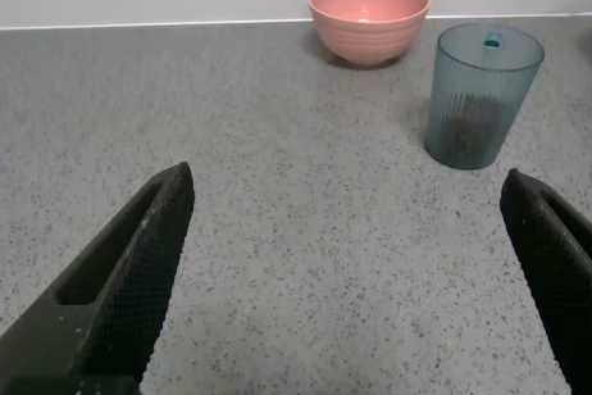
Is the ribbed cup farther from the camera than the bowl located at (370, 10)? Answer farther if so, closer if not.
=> closer
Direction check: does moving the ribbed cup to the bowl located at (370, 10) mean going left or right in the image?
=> left
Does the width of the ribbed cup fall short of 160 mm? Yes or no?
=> Yes
